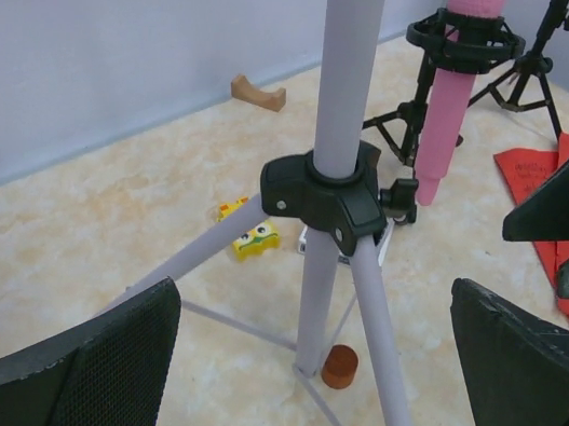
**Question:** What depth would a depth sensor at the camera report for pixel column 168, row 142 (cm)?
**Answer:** ~61.3 centimeters

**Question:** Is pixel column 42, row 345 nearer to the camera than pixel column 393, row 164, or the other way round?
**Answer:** Pixel column 42, row 345

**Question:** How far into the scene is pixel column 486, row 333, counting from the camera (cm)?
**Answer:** ~11.3 centimeters

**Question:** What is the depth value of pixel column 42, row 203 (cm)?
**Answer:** ~53.9 centimeters

